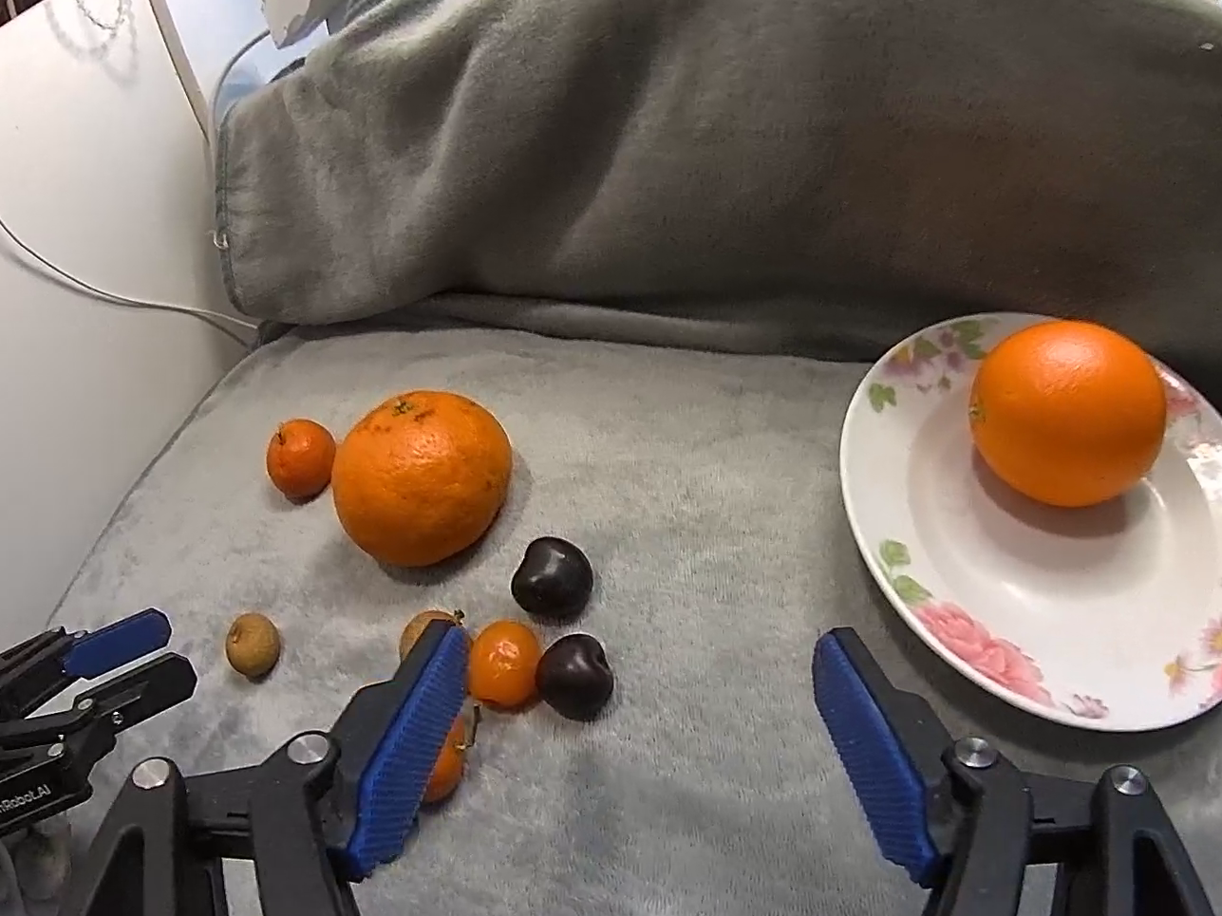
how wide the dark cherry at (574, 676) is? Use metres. The dark cherry at (574, 676): about 0.025 metres.
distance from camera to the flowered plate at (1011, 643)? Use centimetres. Looks like 14.1 centimetres.
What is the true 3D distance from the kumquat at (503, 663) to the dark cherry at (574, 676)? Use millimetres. Roughly 24 millimetres.
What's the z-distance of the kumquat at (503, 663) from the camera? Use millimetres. Approximately 173 millimetres.
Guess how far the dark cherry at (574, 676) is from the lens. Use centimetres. It's 16.6 centimetres away.
